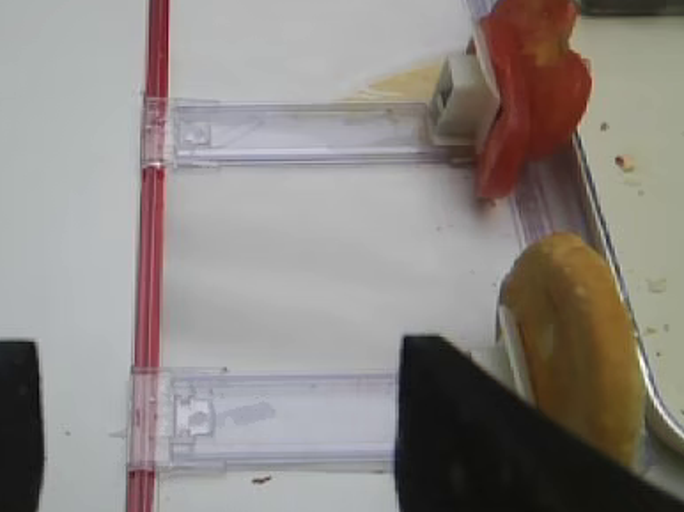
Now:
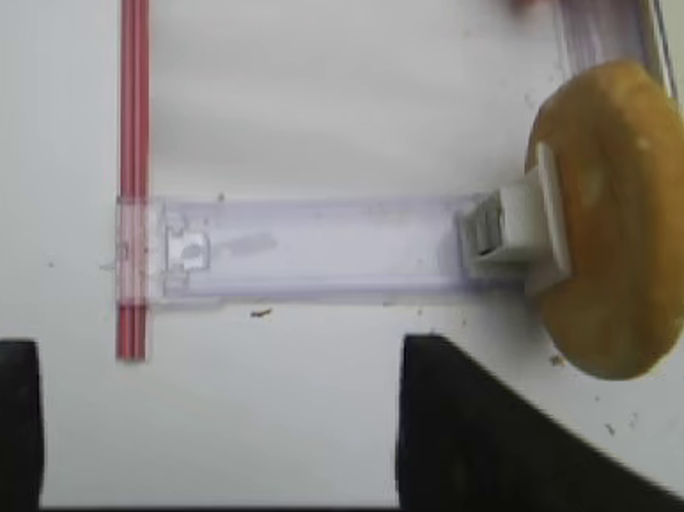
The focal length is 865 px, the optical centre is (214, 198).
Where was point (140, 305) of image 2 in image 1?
[149, 470]
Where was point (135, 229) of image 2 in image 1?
[146, 397]
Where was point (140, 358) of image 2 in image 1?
out of view
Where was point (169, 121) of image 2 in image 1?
[178, 301]
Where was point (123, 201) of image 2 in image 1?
[136, 371]
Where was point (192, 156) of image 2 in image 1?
[198, 332]
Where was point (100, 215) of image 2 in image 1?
[114, 385]
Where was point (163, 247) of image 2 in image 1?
[172, 414]
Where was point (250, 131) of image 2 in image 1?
[251, 310]
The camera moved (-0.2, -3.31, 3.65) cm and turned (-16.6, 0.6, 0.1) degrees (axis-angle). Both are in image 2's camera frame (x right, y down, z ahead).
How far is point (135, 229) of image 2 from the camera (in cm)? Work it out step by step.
Same point in image 1: (146, 397)
Lens distortion: small
Corrected for the turn = (146, 397) rotated by (16.6, -0.6, -0.1) degrees = (139, 143)
Shift in y = 143 - 229 = -86 px
Pixels from centre = 143 - 198 = -55 px
Depth = (focal length * move down - pixels from centre * move ahead) / shift = (865 * (-3.31) - (-55) * 3.65) / (-86) = (-2863.15 - (-200.75)) / (-86) = -2662.4 / (-86) = 31.0 cm
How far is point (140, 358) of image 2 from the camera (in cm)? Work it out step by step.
Same point in image 1: out of view, so can't triangulate
Estimated depth ≈ 29.5 cm
